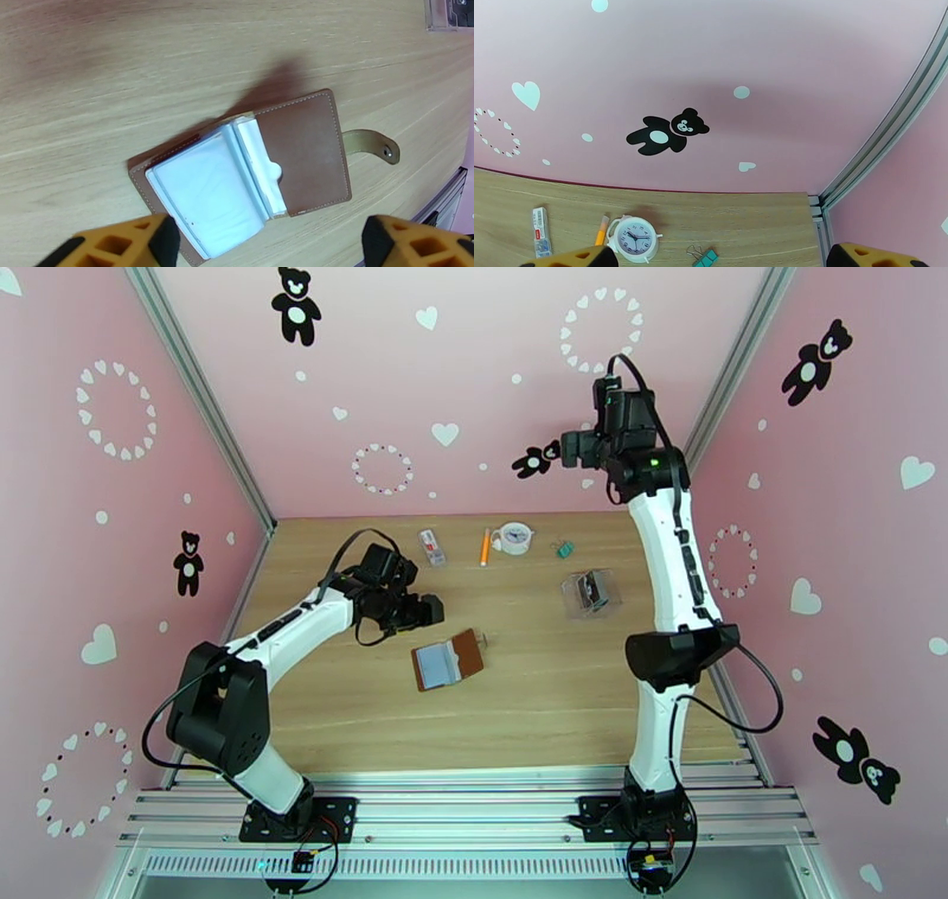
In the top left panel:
Q1. How far are the gripper fingertips from the card holder near <309, 152>, in millimeters? Just the number.
A1. 121

